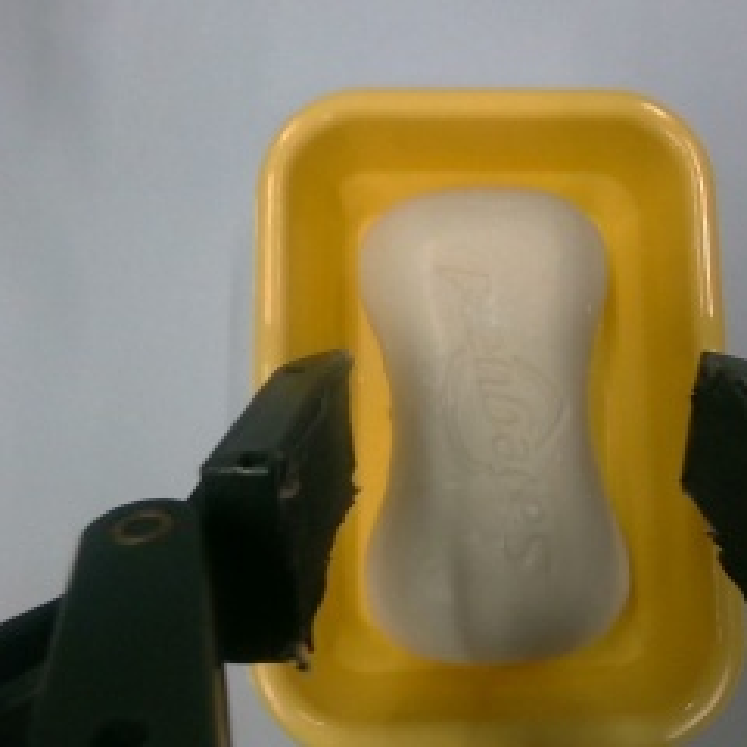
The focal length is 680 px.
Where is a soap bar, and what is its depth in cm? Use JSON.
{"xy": [490, 427], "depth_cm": 12.2}
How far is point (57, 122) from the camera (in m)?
0.171
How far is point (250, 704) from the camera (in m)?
0.153
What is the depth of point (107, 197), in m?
0.169
